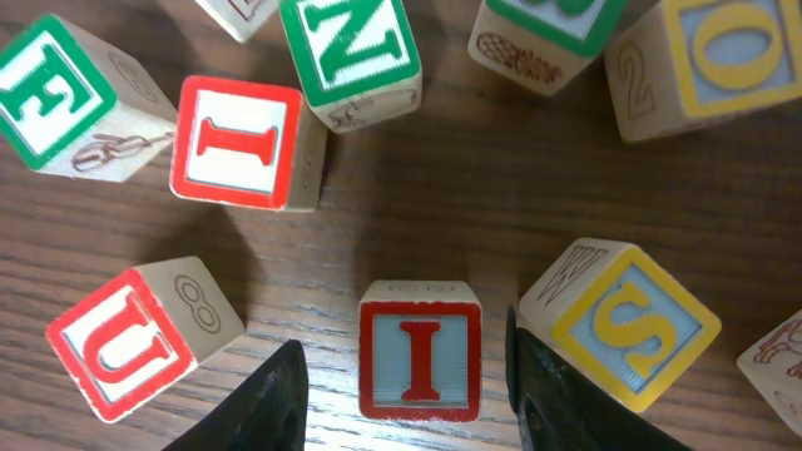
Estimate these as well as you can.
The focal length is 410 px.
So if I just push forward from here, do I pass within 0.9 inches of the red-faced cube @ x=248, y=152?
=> Nope.
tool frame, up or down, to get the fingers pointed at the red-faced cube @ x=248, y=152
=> up
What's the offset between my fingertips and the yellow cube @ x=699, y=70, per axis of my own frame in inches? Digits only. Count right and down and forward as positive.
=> +2.8, -2.5, +1.2
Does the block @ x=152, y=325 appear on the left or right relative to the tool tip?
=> left
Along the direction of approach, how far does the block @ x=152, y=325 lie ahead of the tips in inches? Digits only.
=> 0.4
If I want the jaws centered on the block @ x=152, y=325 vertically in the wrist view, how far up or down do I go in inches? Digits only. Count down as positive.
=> -0.2
